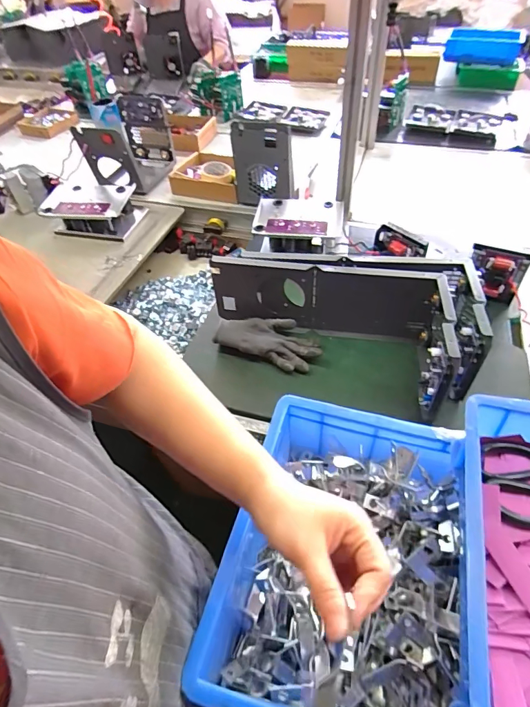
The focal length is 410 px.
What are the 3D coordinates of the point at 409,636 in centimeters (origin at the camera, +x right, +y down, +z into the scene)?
(14.6, 28.4, 42.0)

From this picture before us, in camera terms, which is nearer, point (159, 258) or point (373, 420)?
point (373, 420)

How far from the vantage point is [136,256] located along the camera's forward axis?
999 mm

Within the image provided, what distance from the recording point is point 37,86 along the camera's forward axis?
2049 millimetres

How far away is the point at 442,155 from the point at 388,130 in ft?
0.713

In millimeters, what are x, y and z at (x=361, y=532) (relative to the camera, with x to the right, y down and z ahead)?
(67, 124, 289)

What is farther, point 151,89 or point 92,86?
point 151,89

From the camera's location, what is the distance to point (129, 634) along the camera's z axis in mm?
275

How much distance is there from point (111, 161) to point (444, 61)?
60.28 inches

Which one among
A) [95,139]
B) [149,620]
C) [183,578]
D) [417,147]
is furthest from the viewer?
[417,147]

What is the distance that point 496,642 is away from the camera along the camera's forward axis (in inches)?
12.47

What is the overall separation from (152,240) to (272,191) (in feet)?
1.102

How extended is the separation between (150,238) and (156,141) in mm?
472

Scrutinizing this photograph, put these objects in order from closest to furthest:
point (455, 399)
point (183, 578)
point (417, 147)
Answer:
1. point (183, 578)
2. point (455, 399)
3. point (417, 147)

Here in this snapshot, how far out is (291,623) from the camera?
0.457m

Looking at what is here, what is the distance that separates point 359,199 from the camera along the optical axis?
1.368m

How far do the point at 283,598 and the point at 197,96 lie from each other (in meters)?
1.666

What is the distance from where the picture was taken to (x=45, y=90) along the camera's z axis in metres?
2.007

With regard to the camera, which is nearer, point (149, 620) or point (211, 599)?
point (149, 620)

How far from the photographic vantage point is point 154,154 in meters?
1.299

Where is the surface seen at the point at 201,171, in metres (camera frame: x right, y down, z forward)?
(-0.181, -0.521, 1.170)

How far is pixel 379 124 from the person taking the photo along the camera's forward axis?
4.626ft

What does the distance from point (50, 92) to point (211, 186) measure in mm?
1446
